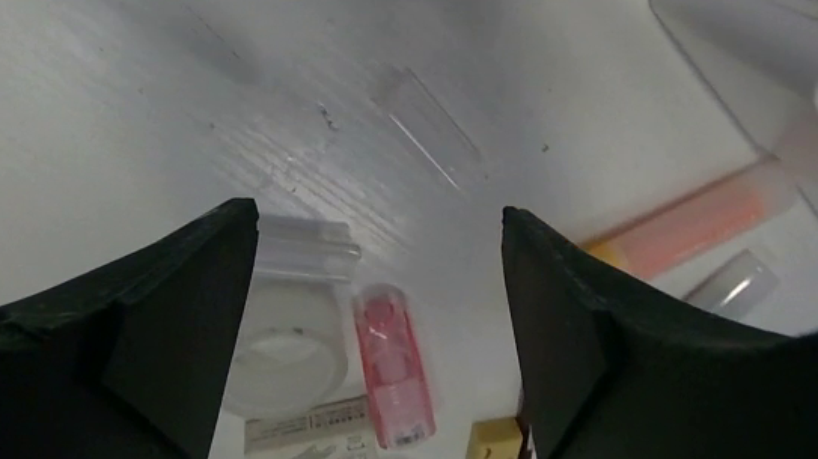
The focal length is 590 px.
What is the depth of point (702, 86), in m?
0.206
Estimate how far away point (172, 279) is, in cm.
9.5
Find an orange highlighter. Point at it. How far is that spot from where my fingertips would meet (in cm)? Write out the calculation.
Where the fingertips would meet: at (375, 217), depth ≈ 14.9 cm
Orange highlighter: at (738, 202), depth ≈ 22.3 cm
Ahead = object depth − fingertip depth = 22.3 − 14.9 = 7.4 cm
Right of the fingertips ≈ 13.5 cm
Down from the fingertips ≈ 0.3 cm
Straight-line distance = √(ahead² + right² + down²) = √(7.4² + 13.5² + 0.3²) = 15.4 cm
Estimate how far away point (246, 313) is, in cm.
20.4
